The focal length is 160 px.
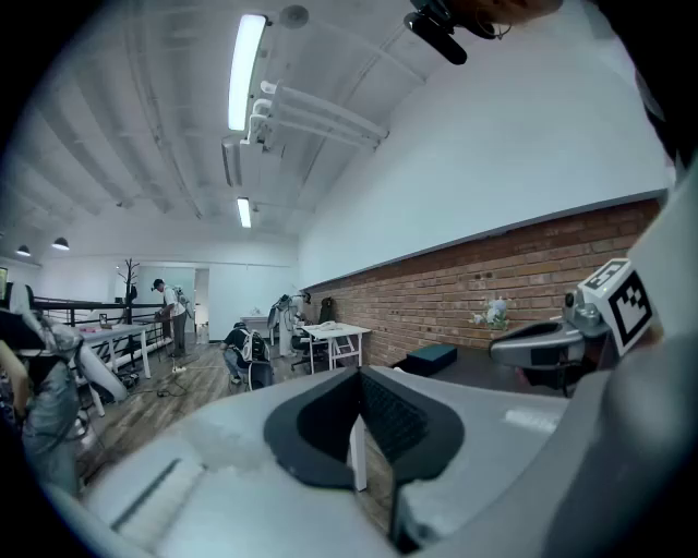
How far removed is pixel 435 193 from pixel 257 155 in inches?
74.39

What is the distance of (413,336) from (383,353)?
0.451 meters

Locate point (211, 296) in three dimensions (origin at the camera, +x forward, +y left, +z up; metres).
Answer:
(3.134, 3.282, -0.303)

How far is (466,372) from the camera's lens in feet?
1.894

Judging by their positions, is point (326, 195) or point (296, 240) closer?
point (326, 195)

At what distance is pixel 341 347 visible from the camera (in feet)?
5.527

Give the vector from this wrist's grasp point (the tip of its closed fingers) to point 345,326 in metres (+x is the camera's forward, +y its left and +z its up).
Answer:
(1.875, 0.094, -0.471)

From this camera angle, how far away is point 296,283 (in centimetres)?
424.7

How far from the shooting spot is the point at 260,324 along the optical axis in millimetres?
3552

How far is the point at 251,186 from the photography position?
1.917m

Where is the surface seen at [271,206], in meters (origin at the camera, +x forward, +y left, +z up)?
(3.001, 1.669, 1.598)

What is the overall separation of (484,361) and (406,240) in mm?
938

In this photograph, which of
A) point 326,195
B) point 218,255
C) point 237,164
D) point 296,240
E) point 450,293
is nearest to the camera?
point 450,293

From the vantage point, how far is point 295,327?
9.500 ft

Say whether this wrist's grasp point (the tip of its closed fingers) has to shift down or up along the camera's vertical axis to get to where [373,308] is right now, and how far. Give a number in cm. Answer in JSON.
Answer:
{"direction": "down", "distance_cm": 21.4}

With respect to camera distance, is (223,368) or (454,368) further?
(223,368)

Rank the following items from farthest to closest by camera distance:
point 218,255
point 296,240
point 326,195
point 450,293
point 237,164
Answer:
point 296,240
point 218,255
point 326,195
point 237,164
point 450,293

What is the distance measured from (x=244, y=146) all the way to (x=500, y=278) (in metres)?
2.495

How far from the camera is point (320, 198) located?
2.904 meters

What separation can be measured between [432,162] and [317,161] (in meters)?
1.758

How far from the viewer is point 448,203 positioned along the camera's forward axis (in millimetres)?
870

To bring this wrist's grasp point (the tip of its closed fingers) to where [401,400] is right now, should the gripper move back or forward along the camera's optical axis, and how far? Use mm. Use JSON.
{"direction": "back", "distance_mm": 40}

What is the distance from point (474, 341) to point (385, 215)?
1199 mm

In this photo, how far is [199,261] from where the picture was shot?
3032 millimetres

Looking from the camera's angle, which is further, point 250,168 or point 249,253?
point 249,253

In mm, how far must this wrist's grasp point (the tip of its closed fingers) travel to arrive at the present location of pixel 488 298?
1036

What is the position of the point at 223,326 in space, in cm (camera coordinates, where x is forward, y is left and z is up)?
(319.7, 300.9, -99.1)
